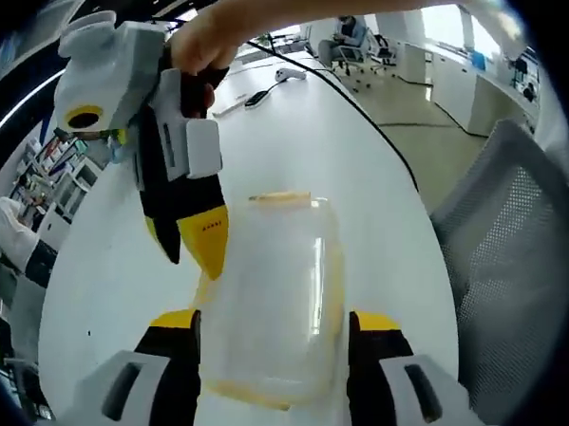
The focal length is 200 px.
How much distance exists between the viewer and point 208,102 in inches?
5.77

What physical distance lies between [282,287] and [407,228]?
0.168m

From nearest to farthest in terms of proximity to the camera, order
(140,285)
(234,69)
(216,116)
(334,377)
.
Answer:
(334,377), (140,285), (216,116), (234,69)

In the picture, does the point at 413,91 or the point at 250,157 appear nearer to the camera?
the point at 250,157

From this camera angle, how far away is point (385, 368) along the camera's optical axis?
4.9cm

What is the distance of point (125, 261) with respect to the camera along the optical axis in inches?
11.32

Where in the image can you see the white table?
(100, 269)

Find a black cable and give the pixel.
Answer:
(377,129)

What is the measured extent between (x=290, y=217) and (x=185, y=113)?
18.0 cm

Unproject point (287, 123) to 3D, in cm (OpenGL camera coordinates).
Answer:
(0.8, 20.3, -42.6)

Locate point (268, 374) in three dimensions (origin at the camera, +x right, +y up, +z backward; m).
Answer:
(-0.014, -0.160, -0.152)

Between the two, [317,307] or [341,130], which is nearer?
[317,307]

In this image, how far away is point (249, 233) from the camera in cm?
26.3

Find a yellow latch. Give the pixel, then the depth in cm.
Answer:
[278, 197], 28.9 cm

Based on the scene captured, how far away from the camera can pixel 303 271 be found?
21.6 centimetres

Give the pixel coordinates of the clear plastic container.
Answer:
[271,298]

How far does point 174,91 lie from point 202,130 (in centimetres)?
3.1

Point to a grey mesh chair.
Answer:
(513, 260)

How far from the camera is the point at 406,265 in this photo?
0.629ft

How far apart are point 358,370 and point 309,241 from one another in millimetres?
182

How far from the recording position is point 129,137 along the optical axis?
0.394 feet

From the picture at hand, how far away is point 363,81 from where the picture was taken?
2.457 metres
